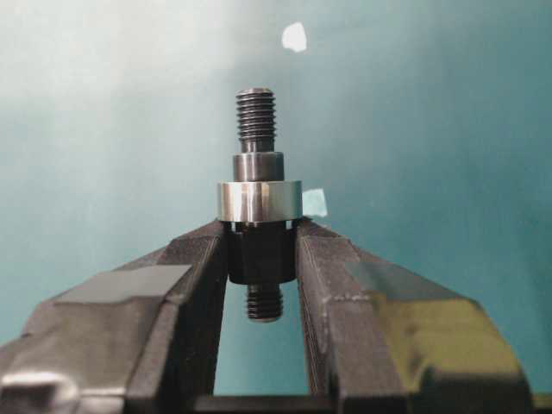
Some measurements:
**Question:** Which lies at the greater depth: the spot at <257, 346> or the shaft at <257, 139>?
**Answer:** the spot at <257, 346>

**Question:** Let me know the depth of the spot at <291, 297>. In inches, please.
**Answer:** about 8.5 in

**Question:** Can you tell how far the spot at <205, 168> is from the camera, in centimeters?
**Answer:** about 22.9 cm

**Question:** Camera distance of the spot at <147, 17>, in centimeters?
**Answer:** about 23.9 cm

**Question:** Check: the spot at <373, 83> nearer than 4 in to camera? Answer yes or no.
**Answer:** no

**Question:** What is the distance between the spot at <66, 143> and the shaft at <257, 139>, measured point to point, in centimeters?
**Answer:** about 12.2 cm

